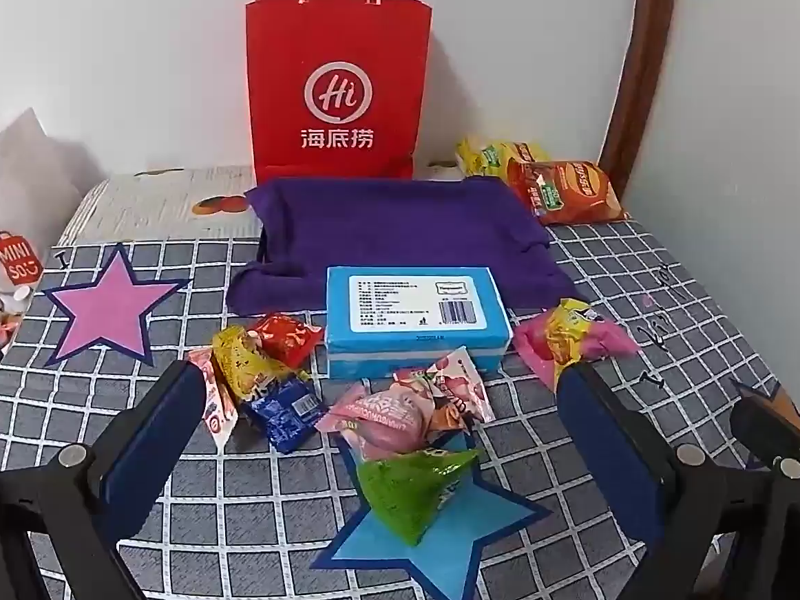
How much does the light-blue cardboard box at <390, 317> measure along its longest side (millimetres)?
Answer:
Around 156 mm, longest side.
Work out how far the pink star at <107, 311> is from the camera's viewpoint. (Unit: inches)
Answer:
Somewhere near 15.1 in.
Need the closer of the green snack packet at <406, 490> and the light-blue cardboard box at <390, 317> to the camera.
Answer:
The green snack packet is nearer.
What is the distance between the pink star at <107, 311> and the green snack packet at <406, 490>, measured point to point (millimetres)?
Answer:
352 mm or so.
